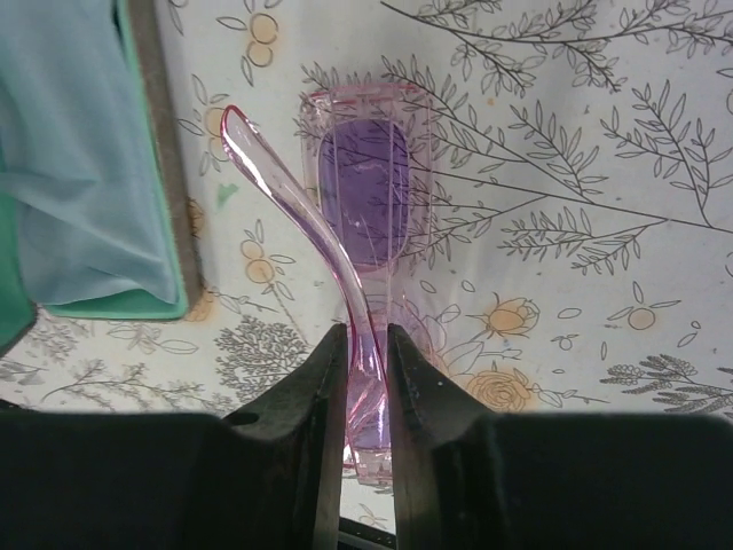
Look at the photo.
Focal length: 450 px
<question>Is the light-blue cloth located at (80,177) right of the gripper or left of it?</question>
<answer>left</answer>
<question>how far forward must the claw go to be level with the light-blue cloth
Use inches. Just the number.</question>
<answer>2.4</answer>
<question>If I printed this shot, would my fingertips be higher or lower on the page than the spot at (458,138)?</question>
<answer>lower</answer>
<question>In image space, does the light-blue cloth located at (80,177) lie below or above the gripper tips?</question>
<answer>above</answer>
